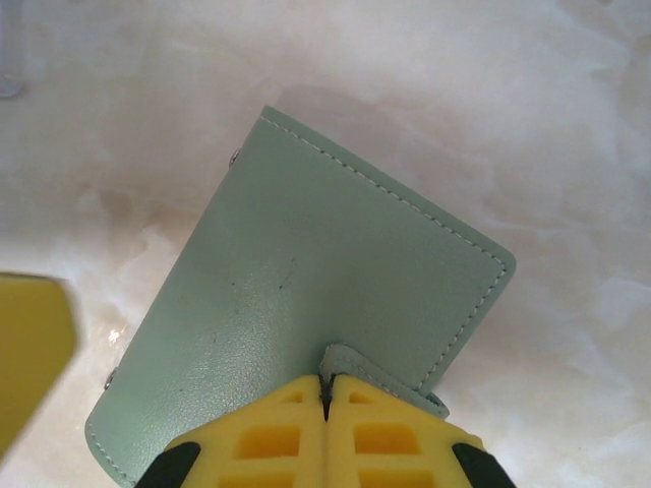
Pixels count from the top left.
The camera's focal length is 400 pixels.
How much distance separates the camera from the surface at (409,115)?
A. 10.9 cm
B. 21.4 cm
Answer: A. 10.9 cm
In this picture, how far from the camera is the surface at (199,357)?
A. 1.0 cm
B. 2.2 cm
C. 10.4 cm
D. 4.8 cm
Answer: C. 10.4 cm
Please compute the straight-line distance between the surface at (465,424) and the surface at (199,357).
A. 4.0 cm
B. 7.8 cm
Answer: B. 7.8 cm
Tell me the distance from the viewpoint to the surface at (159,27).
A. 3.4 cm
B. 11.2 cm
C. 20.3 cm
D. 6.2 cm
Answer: B. 11.2 cm
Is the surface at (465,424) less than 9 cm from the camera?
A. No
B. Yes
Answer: A. No
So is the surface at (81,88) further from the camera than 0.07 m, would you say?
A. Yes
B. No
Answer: A. Yes
